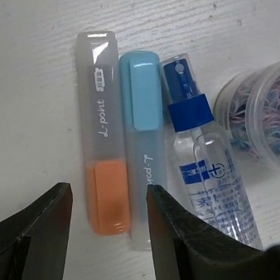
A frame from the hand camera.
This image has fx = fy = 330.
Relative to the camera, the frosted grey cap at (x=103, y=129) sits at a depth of 7.2 in.
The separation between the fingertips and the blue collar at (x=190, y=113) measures 2.6 in.
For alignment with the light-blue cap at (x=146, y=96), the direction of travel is right.
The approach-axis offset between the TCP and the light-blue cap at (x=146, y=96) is 2.2 in.
